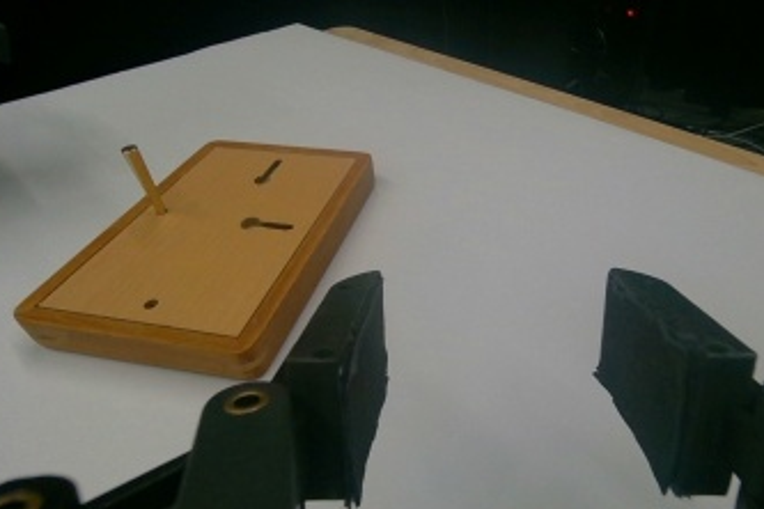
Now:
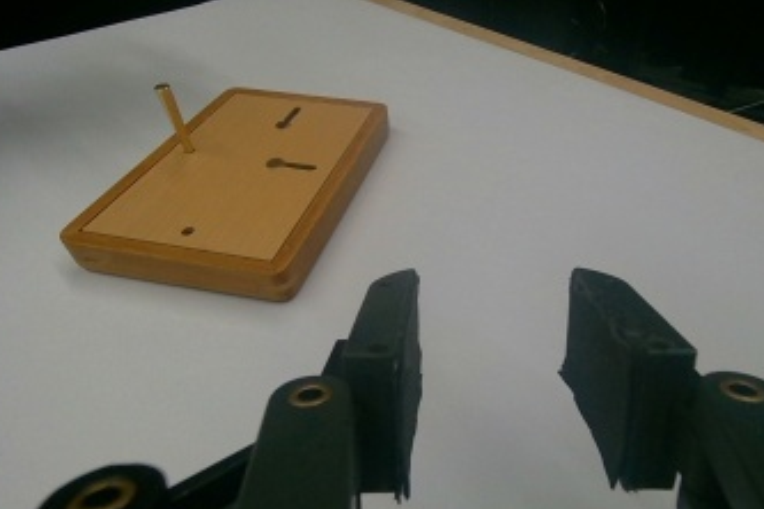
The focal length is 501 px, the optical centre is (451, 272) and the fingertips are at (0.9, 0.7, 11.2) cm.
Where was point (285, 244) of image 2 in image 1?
[254, 316]
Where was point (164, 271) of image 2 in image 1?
[124, 349]
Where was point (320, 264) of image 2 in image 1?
[292, 336]
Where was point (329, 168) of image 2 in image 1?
[307, 227]
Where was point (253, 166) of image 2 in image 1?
[227, 227]
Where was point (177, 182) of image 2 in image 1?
[145, 248]
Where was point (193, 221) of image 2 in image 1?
[157, 292]
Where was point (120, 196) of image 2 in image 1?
[82, 266]
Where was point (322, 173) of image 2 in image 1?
[299, 232]
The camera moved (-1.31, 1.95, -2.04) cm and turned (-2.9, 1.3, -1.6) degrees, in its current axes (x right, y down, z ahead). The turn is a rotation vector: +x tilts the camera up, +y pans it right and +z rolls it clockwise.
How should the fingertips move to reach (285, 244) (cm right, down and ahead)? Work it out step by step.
Match in image 1: (254, 316)
Lens distortion: small
Corrected for the turn = (254, 316) rotated by (2.9, -1.3, 1.6) degrees = (241, 285)
Shift in x = 241 - 285 = -44 px
Pixels from centre = 241 - 451 = -210 px
Depth = (focal length * move right - pixels from centre * move ahead) / shift = (501 * (-1.31) - (-210) * (-2.04)) / (-44) = (-656.31 - 428.4) / (-44) = -1084.71 / (-44) = 24.7 cm
Right of the camera = (x - centre x) * depth / focal length = (285 - 451) * 24.7 / 501 = -8.2 cm
Down from the camera = (y - centre y) * depth / focal length = (244 - 272) * 24.7 / 501 = -1.4 cm
Offset = (right, down, depth) - fingertips = (-8.2, -1.4, 24.7) - (0.9, 0.7, 11.2) = (-9.1, -2.1, 13.5) cm
Would the fingertips close on that exact spot? no
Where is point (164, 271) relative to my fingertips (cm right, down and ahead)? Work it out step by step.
Match in image 1: (124, 349)
Lens distortion: small
Corrected for the turn = (124, 349) rotated by (2.9, -1.3, 1.6) degrees = (108, 315)
Shift in x = 108 - 164 = -56 px
Pixels from centre = 108 - 451 = -343 px
Depth = (focal length * move right - pixels from centre * move ahead) / shift = (501 * (-1.31) - (-343) * (-2.04)) / (-56) = (-656.31 - 699.72) / (-56) = -1356.03 / (-56) = 24.2 cm
Right of the camera: about -14.0 cm
Down from the camera: about 0.0 cm
Offset = (right, down, depth) - fingertips = (-14.0, 0.0, 24.2) - (0.9, 0.7, 11.2) = (-14.9, -0.7, 13.0) cm
Would the fingertips close on that exact spot? no
